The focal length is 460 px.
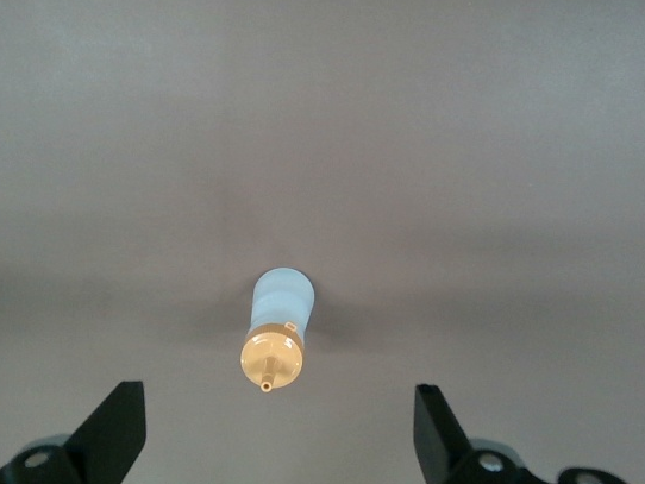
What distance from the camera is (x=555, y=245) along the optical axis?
0.534m

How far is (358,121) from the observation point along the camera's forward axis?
0.499 meters

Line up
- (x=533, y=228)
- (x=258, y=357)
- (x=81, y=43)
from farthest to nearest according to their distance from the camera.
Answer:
(x=533, y=228) → (x=81, y=43) → (x=258, y=357)

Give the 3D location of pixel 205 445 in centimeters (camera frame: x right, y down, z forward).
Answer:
(-15.0, 26.0, 59.2)

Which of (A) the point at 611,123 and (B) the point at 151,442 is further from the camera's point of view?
(B) the point at 151,442

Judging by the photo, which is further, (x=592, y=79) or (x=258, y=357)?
(x=592, y=79)

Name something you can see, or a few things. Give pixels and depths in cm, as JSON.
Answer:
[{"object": "bottle", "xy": [280, 321], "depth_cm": 41.8}]

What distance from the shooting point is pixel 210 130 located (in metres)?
0.498

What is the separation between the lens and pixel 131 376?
1.861 ft

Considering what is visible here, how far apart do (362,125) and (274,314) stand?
224 mm

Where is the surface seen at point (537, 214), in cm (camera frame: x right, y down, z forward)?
(24.4, -3.1, 52.6)

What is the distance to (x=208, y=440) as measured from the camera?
590 mm

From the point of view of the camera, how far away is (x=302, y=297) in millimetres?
495

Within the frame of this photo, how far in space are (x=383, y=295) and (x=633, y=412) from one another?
35.5 centimetres

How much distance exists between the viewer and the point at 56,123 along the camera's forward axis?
1.621ft

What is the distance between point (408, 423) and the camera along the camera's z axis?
0.588 metres

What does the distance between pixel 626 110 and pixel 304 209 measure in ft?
1.211

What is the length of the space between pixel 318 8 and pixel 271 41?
58mm
